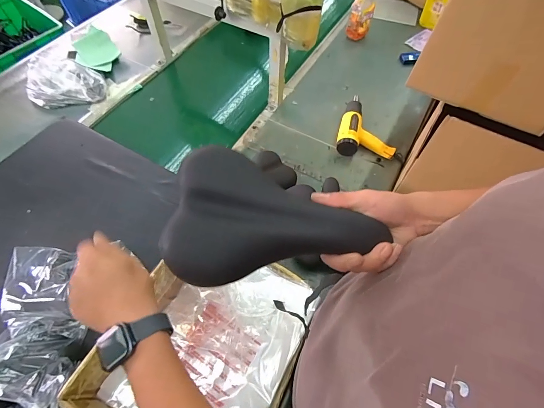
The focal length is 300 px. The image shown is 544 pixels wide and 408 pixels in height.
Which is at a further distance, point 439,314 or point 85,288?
point 85,288

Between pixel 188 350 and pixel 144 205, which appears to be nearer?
pixel 188 350

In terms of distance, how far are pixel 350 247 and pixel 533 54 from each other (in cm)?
57.5

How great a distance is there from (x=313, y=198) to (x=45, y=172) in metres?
0.93

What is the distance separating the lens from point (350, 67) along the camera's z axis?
1252mm

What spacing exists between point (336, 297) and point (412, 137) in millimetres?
875

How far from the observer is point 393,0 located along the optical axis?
5.045ft

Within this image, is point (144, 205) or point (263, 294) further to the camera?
point (144, 205)

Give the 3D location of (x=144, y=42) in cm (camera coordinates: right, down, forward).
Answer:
(-59.1, -74.8, 139.8)

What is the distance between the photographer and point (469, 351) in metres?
0.18

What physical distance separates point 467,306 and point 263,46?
4.813ft

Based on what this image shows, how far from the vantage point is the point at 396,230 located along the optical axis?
379mm

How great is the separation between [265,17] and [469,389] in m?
0.98

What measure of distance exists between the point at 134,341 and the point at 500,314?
0.33 metres

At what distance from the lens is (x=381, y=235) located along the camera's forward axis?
0.35m

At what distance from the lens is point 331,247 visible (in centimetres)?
34.5

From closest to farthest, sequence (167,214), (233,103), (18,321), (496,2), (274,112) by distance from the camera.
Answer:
(496,2), (18,321), (167,214), (274,112), (233,103)

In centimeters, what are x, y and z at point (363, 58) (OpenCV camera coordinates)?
(39.0, -61.9, 129.0)

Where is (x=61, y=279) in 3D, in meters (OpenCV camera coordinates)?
(-0.481, 0.172, 0.691)

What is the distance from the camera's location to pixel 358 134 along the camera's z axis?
1.00 metres

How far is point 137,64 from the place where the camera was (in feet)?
4.28

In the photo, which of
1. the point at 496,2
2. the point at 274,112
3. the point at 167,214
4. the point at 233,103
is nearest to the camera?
the point at 496,2

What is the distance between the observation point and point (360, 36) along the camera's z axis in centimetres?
134.1
